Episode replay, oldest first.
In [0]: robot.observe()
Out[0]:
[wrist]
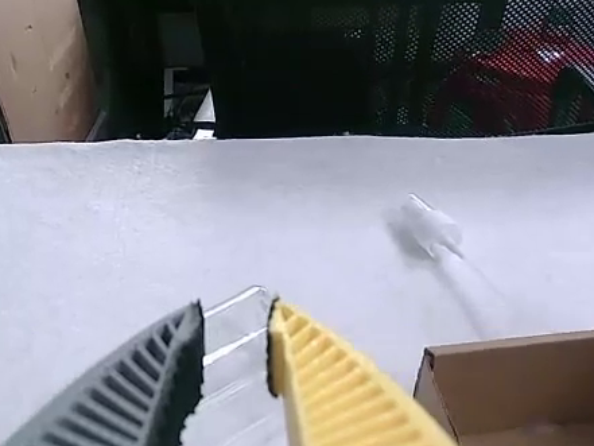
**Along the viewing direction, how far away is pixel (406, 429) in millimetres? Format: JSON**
{"result_mm": 98}

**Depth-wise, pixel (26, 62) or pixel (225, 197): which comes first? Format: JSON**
{"result": "pixel (225, 197)"}

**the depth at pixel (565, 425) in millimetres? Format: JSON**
{"result_mm": 267}

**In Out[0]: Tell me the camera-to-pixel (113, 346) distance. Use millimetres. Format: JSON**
{"result_mm": 295}

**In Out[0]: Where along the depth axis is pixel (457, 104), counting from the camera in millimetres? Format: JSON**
{"result_mm": 595}

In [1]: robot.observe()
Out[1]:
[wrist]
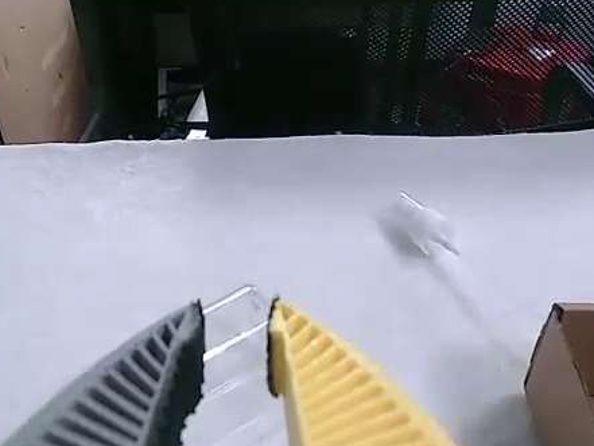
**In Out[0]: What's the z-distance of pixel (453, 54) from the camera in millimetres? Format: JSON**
{"result_mm": 556}

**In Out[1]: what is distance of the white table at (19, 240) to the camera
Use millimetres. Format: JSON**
{"result_mm": 358}

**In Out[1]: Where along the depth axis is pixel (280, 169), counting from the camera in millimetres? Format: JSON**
{"result_mm": 423}

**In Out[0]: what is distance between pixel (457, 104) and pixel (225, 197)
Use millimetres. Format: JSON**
{"result_mm": 298}

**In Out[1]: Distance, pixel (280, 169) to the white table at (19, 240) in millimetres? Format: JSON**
{"result_mm": 177}

